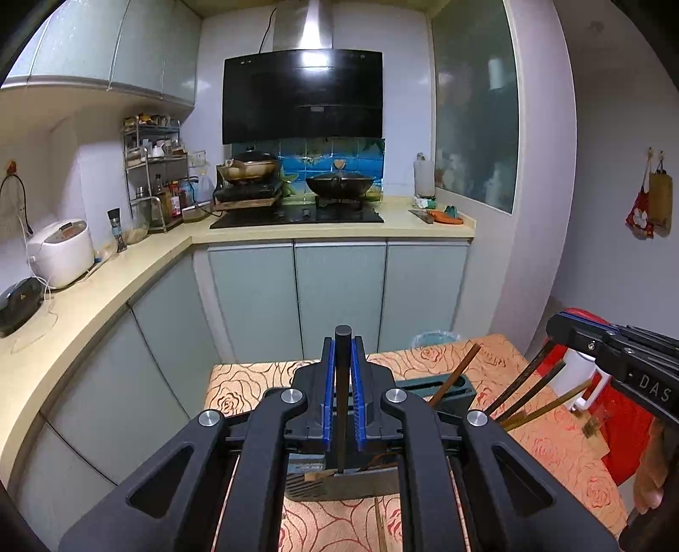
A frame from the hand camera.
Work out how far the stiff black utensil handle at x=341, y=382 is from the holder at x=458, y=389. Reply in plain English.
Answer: The estimated distance from the holder at x=458, y=389 to the stiff black utensil handle at x=341, y=382 is 17.3 cm.
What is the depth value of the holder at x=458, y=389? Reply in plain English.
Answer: The holder at x=458, y=389 sits 23.1 cm from the camera.
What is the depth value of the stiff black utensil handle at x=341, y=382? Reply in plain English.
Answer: The scene depth at the stiff black utensil handle at x=341, y=382 is 12.2 cm.
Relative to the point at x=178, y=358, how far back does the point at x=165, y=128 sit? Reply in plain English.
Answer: Measured from the camera, the point at x=165, y=128 sits behind the point at x=178, y=358 by 15.6 cm.
